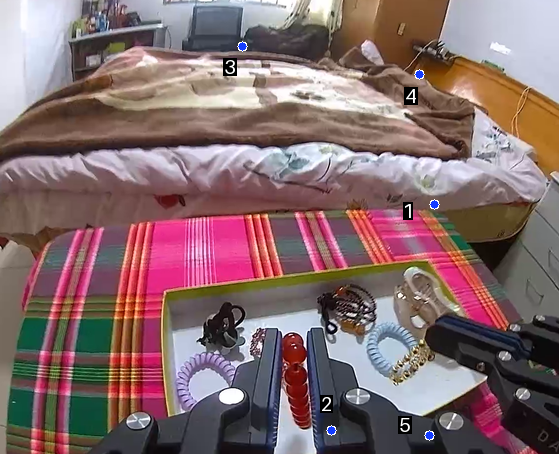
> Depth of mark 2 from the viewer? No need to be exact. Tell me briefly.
The depth of mark 2 is 6 cm.
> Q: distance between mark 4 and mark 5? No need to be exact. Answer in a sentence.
The real-world distance between mark 4 and mark 5 is approximately 239 cm.
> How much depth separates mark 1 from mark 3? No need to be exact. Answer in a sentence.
Mark 3 is farther from the camera than mark 1 by 146 cm.
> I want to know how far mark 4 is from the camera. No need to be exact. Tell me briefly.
The camera's distance to mark 4 comes out to 187 cm.
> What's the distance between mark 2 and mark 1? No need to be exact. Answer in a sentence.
A straight line from mark 2 to mark 1 would be 81 cm long.
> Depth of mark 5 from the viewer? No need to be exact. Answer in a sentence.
Seen from the camera, mark 5 lies at a depth of 6 cm.
